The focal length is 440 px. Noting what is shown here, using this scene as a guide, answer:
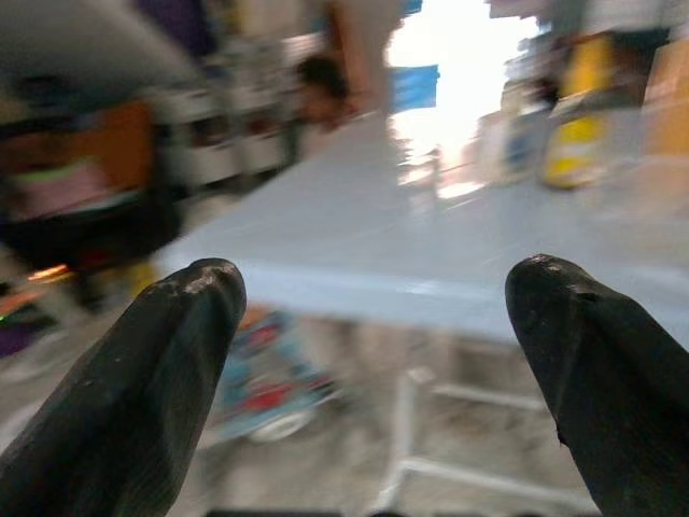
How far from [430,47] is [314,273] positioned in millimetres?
299

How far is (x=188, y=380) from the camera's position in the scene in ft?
0.237

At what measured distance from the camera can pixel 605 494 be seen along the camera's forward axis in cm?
6.9

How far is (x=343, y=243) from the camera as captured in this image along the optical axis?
0.426m

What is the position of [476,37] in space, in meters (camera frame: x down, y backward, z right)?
(-0.250, -0.488, 0.144)

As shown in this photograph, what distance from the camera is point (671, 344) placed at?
6.5 centimetres

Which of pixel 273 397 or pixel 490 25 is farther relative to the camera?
pixel 273 397

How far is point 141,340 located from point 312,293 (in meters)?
0.317

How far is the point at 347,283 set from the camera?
36.4 cm

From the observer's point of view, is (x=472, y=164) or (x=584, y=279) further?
(x=472, y=164)

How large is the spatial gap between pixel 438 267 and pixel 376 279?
5.5 centimetres

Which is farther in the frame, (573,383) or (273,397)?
(273,397)

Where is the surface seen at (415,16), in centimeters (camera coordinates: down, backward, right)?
(-27.1, -48.3, 7.4)

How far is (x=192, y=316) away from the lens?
73mm

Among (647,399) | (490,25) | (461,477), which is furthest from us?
(461,477)

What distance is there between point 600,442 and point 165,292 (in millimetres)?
76

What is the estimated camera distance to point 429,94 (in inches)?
19.91

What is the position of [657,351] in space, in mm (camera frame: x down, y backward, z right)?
(13, -64, 45)

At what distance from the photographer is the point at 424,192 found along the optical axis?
21.54 inches

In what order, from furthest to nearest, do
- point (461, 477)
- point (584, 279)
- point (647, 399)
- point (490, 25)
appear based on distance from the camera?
1. point (461, 477)
2. point (490, 25)
3. point (584, 279)
4. point (647, 399)

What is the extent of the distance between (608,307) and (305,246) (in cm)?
36.5

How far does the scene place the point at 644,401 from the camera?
61 mm

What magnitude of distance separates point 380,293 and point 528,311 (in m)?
0.263
